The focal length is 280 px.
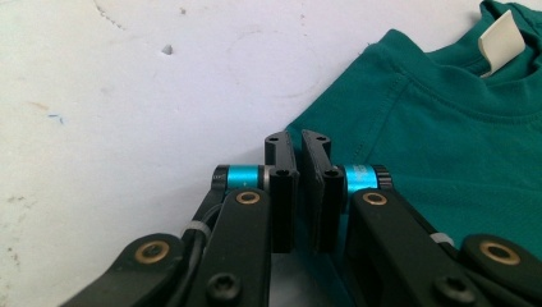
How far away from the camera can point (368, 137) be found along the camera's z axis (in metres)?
0.115

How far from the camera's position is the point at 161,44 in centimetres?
14.2

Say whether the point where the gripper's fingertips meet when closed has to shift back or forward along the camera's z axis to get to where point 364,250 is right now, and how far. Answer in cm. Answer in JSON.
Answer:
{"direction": "back", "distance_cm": 4.8}

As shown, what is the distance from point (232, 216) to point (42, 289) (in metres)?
0.068

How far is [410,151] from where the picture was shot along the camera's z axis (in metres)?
0.113

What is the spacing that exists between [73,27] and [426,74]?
18.1 cm

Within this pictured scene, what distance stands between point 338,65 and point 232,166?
0.097 metres

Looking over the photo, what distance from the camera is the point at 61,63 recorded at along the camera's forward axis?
0.127 m

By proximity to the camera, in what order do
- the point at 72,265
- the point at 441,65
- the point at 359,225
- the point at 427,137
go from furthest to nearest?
the point at 441,65, the point at 427,137, the point at 72,265, the point at 359,225

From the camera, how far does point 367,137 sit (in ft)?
0.376

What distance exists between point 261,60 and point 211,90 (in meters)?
0.033

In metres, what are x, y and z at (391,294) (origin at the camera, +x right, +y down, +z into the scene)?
(0.023, 0.027, 0.053)

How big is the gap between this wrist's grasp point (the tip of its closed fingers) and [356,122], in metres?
0.035

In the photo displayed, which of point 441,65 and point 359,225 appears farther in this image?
point 441,65

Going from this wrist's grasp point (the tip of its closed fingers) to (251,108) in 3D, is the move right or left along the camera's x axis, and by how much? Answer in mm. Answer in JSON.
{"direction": "left", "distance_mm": 19}

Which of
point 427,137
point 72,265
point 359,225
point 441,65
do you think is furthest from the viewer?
point 441,65

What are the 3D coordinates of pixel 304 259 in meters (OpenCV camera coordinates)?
(0.010, 0.033, 0.086)

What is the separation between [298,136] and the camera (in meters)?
0.112

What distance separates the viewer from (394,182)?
103 millimetres

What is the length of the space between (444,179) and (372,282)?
60mm

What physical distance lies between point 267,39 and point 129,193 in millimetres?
108

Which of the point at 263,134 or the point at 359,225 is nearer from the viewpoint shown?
the point at 359,225

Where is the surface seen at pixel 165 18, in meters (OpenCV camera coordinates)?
(-0.058, -0.075, 0.152)

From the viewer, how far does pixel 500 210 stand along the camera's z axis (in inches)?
3.99

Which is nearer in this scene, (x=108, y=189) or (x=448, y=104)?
(x=108, y=189)

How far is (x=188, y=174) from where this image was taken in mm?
108

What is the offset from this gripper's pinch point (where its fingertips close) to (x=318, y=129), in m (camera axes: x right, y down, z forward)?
(0.010, -0.017, 0.001)
